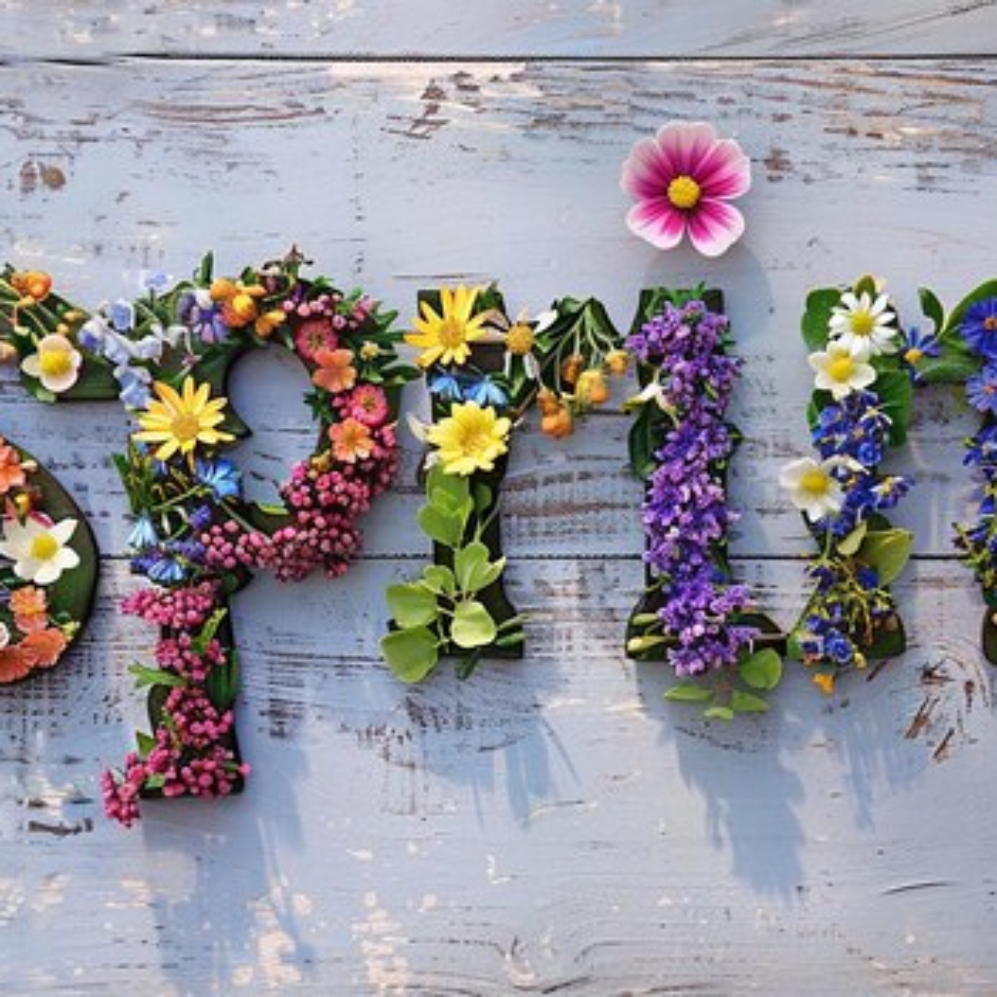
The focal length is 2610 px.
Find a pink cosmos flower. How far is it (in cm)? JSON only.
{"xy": [685, 188], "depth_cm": 131.4}
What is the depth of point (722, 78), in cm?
133.9
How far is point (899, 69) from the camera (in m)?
1.339
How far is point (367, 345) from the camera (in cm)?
131.5
